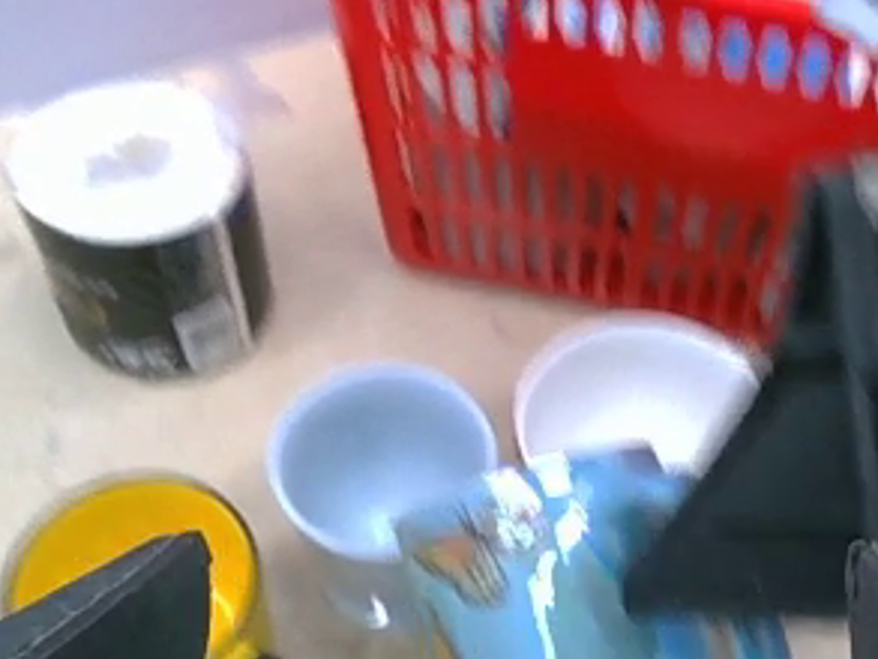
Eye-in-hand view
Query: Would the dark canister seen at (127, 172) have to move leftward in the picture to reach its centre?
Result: no
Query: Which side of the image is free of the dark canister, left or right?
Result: right
